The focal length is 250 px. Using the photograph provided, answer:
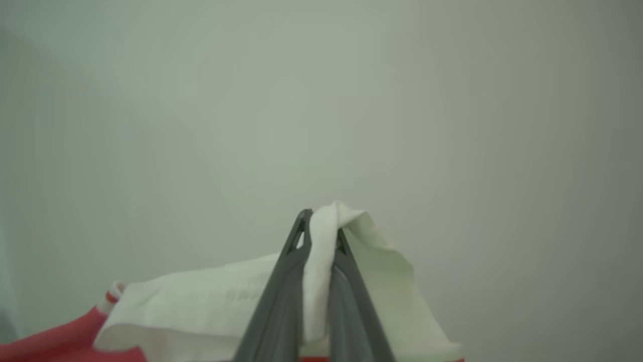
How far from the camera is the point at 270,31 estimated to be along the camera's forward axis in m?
0.450

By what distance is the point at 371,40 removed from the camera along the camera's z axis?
17.14 inches

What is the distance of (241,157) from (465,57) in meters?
0.435

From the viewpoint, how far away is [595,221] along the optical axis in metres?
0.373

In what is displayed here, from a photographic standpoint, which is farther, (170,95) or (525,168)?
(170,95)

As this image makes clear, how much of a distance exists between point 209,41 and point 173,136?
0.194 m

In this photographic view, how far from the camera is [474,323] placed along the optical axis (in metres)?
0.438

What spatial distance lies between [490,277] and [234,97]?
22.14 inches

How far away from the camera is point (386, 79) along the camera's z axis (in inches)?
17.04

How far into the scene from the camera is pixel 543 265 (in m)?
0.407

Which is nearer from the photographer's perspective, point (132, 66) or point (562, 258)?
point (562, 258)

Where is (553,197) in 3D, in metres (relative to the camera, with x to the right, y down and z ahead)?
(0.390, 0.027, 0.398)

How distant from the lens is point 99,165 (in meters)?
0.490

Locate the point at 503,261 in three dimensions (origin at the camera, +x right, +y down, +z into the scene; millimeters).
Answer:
(315, 137, 415)

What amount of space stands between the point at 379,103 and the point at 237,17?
1.025ft

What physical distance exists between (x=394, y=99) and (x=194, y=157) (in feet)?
1.275

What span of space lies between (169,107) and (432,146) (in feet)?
1.631

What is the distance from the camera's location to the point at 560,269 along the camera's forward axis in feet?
1.322

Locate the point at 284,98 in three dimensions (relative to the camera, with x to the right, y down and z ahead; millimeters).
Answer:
(-67, -154, 457)

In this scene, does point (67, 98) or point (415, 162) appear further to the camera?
point (67, 98)

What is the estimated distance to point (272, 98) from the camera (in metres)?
0.458
